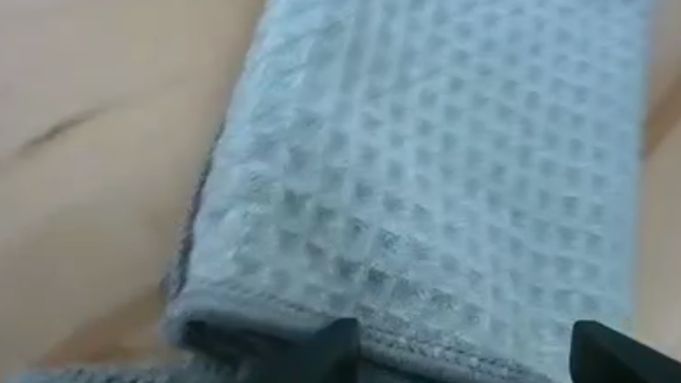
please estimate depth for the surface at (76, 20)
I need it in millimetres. 129 mm
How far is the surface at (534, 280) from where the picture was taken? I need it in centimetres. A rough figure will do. 13 cm
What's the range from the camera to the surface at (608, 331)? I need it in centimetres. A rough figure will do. 9 cm
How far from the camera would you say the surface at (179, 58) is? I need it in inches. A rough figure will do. 5 in
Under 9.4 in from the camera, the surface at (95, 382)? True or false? true
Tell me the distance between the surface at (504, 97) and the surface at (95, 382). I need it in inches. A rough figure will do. 4 in
